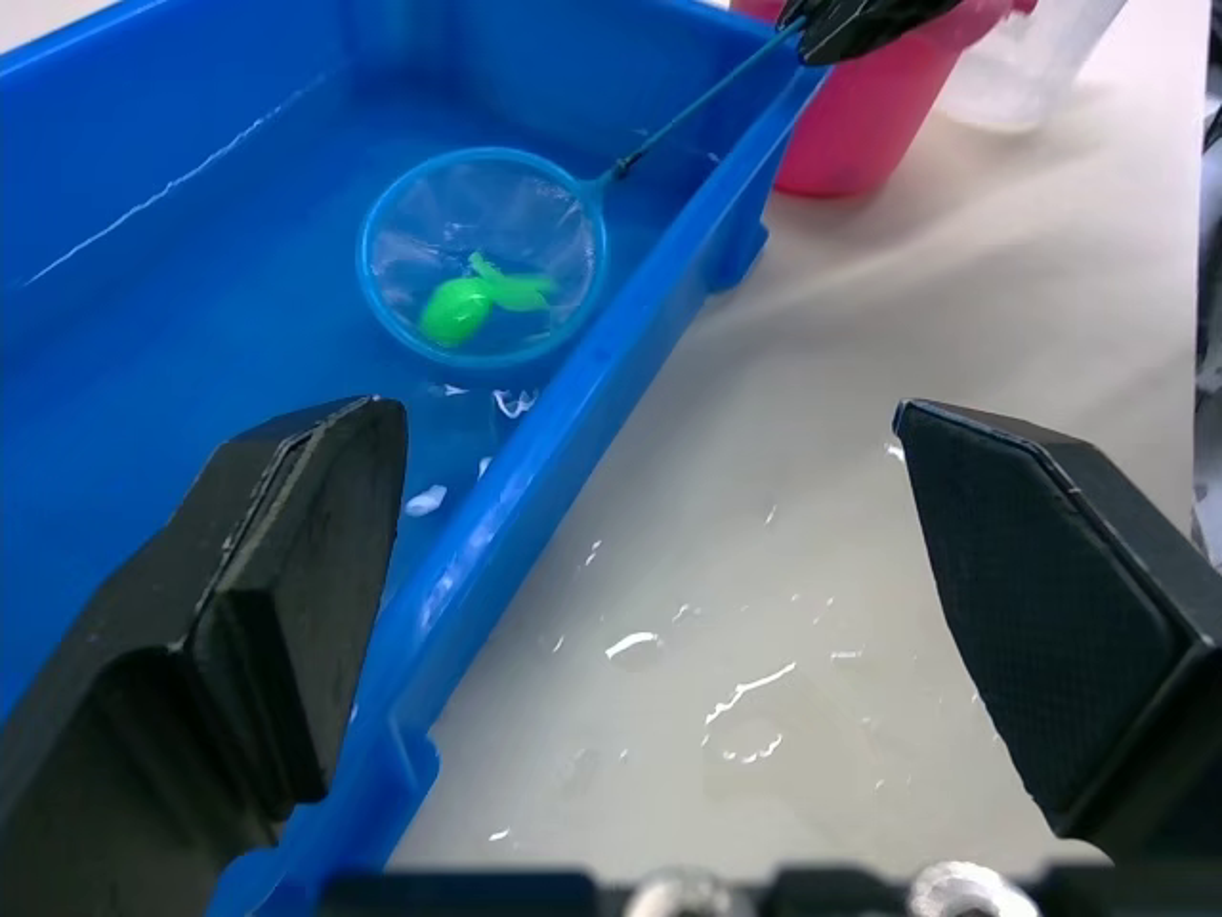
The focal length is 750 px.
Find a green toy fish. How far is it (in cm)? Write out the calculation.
Location: (455, 314)
Edge pixels: (421, 317), (525, 275)
Size in the image = √((525 - 421)² + (317 - 275)²) = 112 px
Actual size ≈ 3.7 cm
Depth = focal length × actual size / size in the image = 750 × 3.7 / 112 = 24.8 cm
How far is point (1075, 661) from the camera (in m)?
0.07
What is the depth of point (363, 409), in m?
0.08
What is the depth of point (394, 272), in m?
0.23
